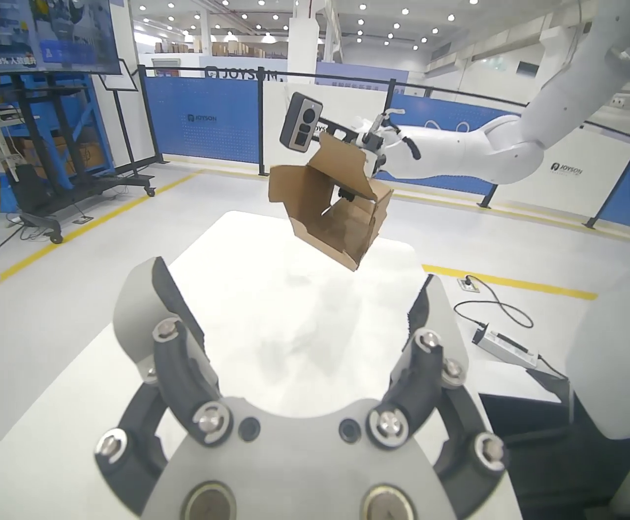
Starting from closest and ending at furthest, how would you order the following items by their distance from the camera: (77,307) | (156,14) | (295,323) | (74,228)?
(295,323), (77,307), (74,228), (156,14)

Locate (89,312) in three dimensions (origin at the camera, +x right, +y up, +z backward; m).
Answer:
(-1.064, -0.242, -1.132)

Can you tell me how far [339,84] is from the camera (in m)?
2.55

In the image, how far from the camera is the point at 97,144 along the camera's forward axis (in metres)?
2.35

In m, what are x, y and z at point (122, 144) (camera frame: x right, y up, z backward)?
(-2.090, 1.405, -2.631)

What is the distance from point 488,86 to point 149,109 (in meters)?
5.85

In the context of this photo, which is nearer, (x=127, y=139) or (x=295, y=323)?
(x=295, y=323)

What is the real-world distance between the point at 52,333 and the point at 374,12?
7.01m

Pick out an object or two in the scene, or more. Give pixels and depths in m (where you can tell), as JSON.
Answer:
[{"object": "carton", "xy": [330, 199], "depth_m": 0.313}, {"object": "cable", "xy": [500, 303]}]

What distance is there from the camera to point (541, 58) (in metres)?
3.59

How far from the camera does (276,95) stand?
263.9 centimetres

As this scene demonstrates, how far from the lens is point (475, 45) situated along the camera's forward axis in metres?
4.21

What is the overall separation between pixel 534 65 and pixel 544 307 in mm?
5192

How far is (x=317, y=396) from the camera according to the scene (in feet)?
1.05

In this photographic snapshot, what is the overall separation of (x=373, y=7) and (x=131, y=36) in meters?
4.76

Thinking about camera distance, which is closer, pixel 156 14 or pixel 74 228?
pixel 74 228

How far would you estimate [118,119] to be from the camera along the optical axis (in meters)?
2.50

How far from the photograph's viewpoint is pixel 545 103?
0.32 metres
